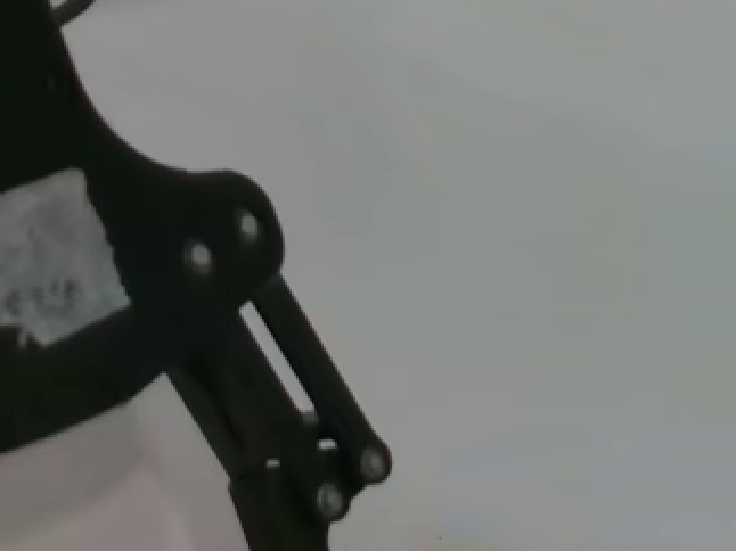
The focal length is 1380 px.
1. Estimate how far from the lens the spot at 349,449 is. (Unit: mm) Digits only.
185
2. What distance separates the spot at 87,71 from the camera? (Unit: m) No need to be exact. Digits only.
0.33
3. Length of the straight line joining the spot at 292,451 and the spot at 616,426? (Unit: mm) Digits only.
187
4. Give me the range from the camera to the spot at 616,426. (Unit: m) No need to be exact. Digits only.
0.35
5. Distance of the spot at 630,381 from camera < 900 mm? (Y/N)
Y
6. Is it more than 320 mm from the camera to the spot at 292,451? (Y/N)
N
